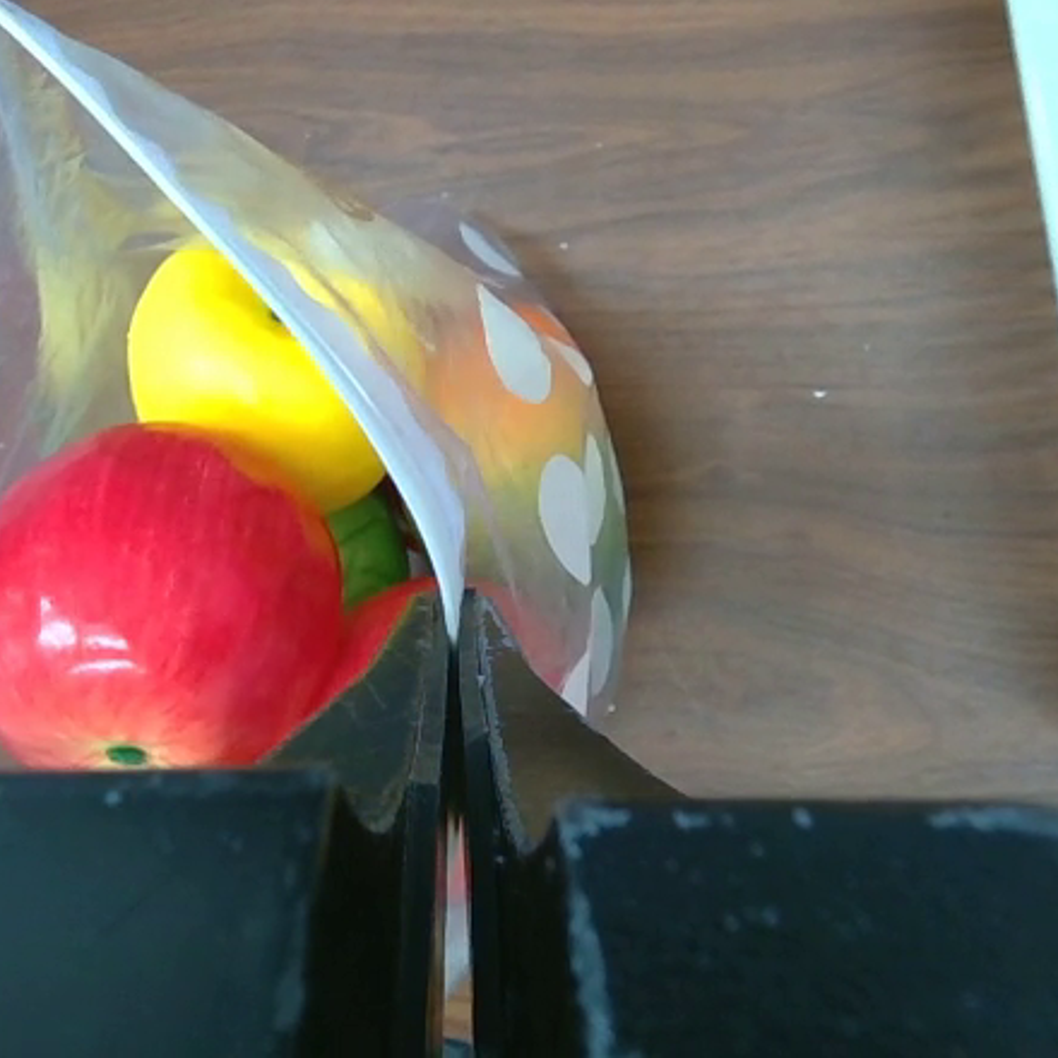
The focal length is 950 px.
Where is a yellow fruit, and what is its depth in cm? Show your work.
Pixel: (217, 366)
Endpoints: (145, 294), (331, 509)
Span in pixels = √((331 - 145)² + (509 - 294)²) = 284 px
Actual span ≈ 6.5 cm
Distance from the camera = focal length · actual span / span in pixels = 950 · 6.5 / 284 = 21.7 cm
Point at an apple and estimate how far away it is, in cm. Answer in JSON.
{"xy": [159, 590], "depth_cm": 17.9}
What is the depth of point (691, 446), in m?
0.340
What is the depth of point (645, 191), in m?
0.335
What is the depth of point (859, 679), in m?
0.329
